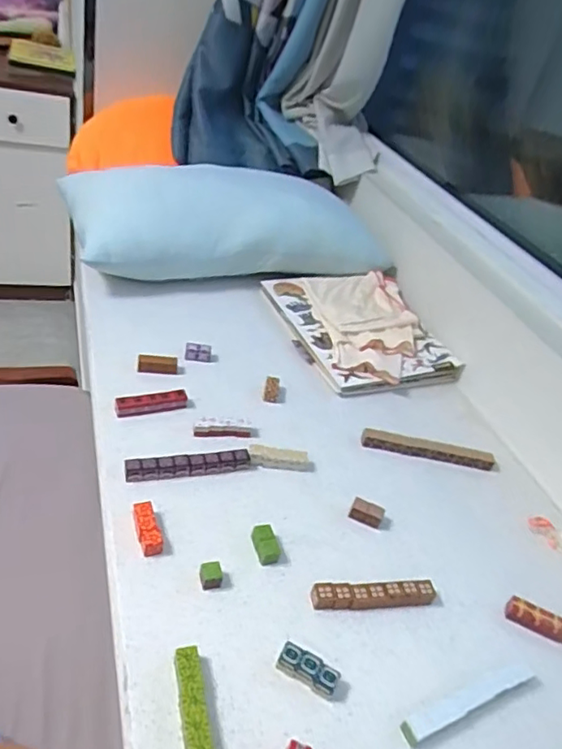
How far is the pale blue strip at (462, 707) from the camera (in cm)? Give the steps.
Edges: (403, 736), (522, 666)
Real size ≈ 13.8 cm
Apparent size = √((522 - 403)² + (736 - 666)²) = 138 px
Focal length ≈ 580 px
Depth = focal length × real size / apparent size = 580 × 13.8 / 138 = 58.0 cm
